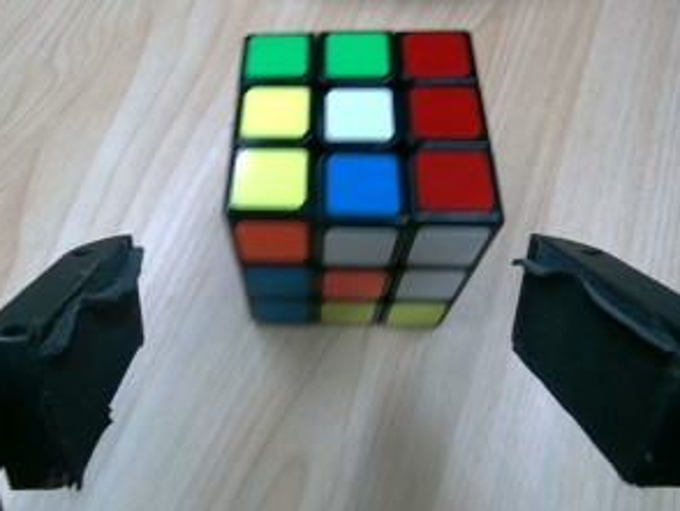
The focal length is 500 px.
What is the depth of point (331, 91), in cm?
11.1
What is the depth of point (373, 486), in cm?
12.8
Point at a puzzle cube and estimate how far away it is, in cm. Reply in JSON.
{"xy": [364, 174], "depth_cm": 10.2}
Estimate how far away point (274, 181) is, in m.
0.10
